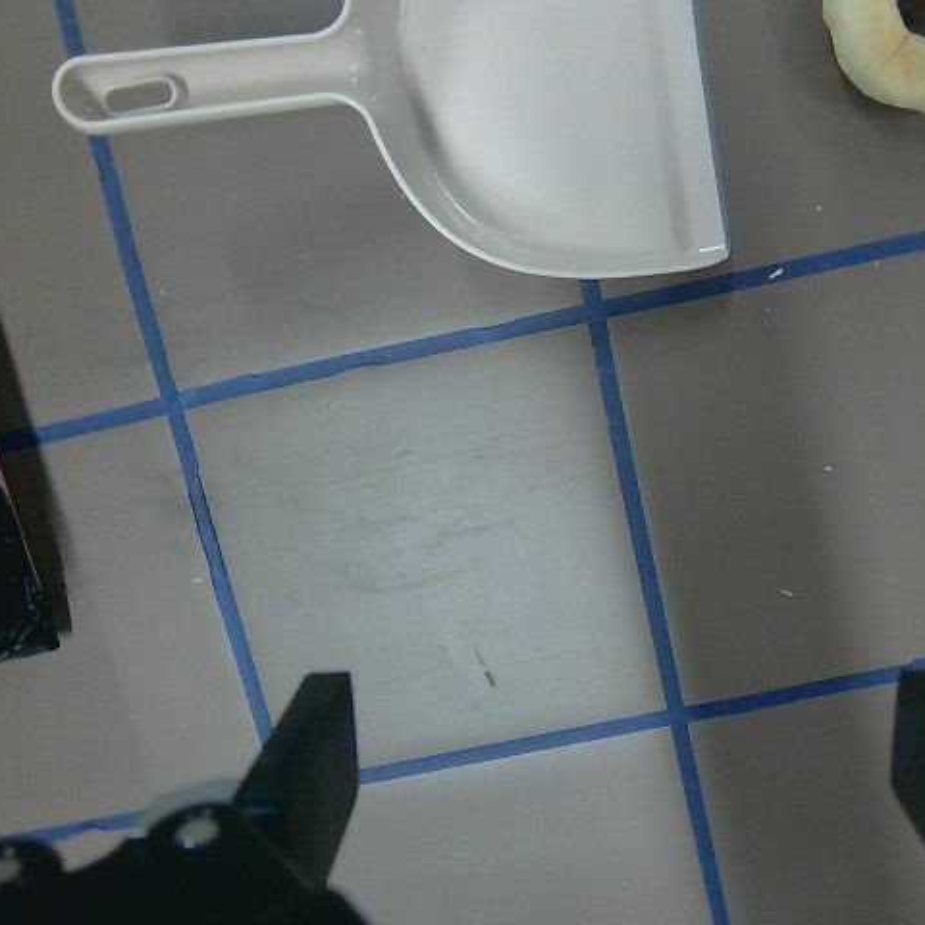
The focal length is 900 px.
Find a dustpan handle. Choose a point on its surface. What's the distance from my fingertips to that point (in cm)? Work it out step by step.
Where the fingertips would meet: at (625, 678), depth: about 15.9 cm
Dustpan handle: at (124, 91), depth: about 39.8 cm
Forward = object depth - fingertip depth = 39.8 - 15.9 = 23.9 cm
Right of the fingertips: about -20.5 cm
Down from the fingertips: about -20.2 cm
Distance = sqrt(forward^2 + right^2 + down^2) = sqrt(23.9^2 + (-20.5)^2 + (-20.2)^2) = 37.4 cm
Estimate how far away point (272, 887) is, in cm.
8.1
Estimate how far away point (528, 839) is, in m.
0.540
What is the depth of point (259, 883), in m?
0.083
